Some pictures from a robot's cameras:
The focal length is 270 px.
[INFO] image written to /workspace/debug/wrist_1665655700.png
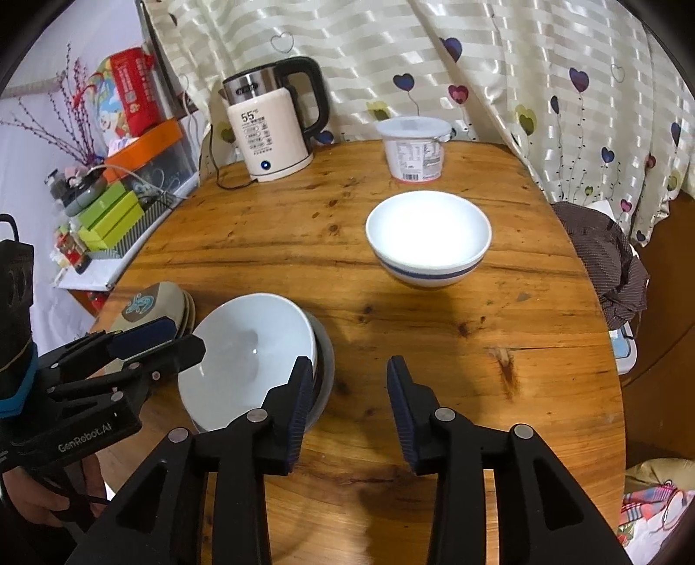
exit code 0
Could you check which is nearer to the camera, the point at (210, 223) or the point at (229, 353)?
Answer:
The point at (229, 353)
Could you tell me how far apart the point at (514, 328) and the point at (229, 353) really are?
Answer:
About 24.1 centimeters
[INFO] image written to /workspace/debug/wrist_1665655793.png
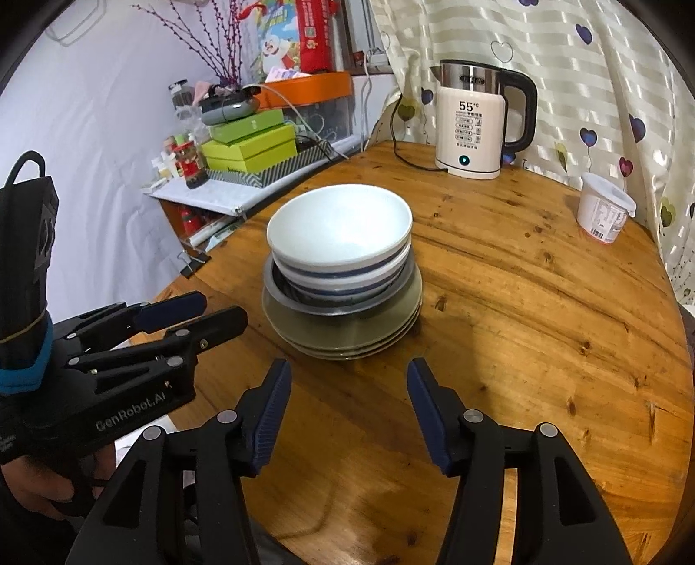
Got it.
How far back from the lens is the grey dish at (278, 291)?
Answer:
About 20.4 centimeters
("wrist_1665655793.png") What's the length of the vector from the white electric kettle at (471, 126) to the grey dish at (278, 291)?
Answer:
About 44.4 centimeters
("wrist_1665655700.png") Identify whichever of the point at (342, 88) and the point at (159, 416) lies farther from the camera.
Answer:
The point at (342, 88)
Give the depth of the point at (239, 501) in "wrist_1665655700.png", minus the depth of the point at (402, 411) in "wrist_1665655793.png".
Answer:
-14.7 centimeters
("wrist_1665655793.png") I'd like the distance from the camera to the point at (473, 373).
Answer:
About 20.3 centimeters
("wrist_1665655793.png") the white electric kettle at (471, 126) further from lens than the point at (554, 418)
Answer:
Yes
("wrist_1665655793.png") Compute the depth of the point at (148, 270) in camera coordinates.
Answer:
About 93.7 centimeters
